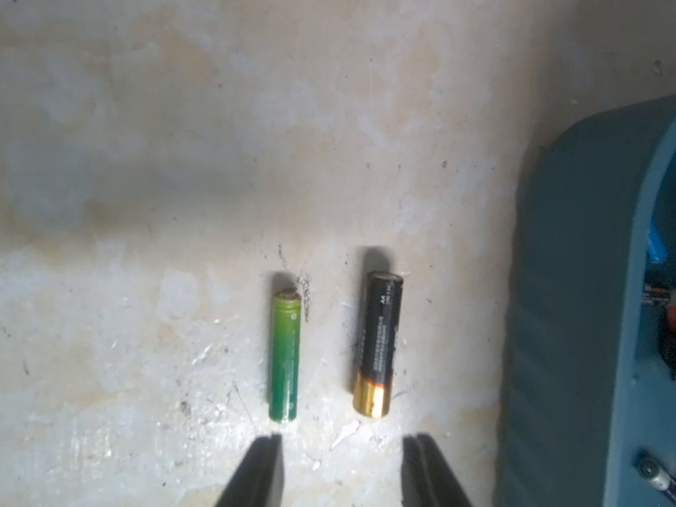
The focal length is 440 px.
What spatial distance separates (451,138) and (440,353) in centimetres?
8.2

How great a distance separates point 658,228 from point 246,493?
0.205m

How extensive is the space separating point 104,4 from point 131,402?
12.3 cm

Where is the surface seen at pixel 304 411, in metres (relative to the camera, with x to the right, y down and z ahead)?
(-0.013, 0.055, 0.174)

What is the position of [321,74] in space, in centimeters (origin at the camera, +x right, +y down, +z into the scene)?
(-0.6, -6.0, 15.1)

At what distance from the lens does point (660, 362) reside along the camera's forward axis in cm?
20.6

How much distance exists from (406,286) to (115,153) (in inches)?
4.40

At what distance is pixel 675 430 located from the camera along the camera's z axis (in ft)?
0.707

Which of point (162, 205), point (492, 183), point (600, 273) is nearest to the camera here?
point (600, 273)

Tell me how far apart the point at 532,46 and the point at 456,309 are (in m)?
0.104

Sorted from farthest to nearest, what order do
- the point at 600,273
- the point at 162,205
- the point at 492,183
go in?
the point at 492,183
the point at 162,205
the point at 600,273

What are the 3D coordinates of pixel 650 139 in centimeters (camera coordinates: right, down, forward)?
(8.5, -2.9, 11.4)

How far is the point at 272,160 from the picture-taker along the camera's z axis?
6.02 inches

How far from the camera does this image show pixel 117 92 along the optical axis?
0.454ft

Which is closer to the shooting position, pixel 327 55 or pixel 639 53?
pixel 327 55

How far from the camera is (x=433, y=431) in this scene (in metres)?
0.189

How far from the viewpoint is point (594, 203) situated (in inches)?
5.14

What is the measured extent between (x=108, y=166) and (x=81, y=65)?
0.098ft

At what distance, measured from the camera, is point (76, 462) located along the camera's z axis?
6.23 inches

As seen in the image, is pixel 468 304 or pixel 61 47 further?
pixel 468 304

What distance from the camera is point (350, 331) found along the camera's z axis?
0.563 feet

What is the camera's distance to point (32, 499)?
0.517ft
